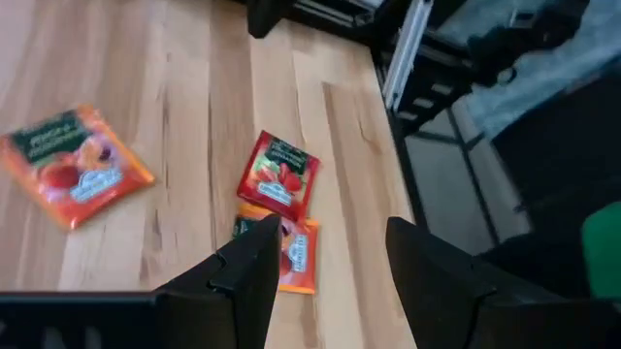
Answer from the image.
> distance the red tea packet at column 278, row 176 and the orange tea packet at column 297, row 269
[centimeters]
8.5
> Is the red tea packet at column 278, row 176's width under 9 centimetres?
yes
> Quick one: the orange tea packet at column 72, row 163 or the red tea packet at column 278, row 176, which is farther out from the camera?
red tea packet
